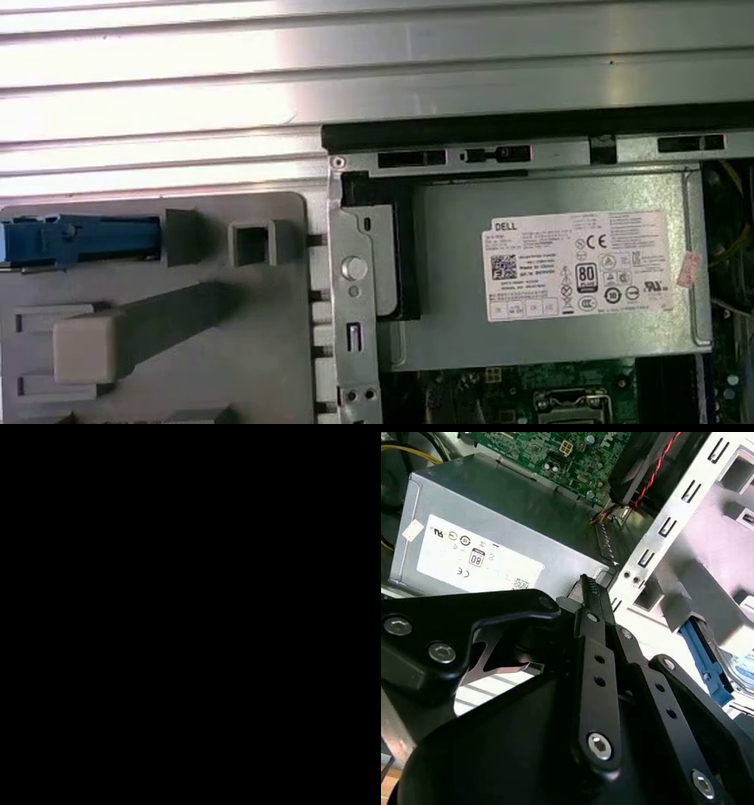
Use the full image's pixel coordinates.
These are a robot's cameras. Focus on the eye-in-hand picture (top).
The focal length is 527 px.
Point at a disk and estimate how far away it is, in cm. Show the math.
Position in the image: (80, 240)
Edge pixels: (80, 215), (80, 262)
Size in pixels = 262 - 215 = 47 px
True size ≈ 2.3 cm
Depth = focal length · true size / size in pixels = 527 · 2.3 / 47 = 25.8 cm
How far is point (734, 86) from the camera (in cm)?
37.6
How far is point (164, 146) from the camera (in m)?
0.375
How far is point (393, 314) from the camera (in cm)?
20.6
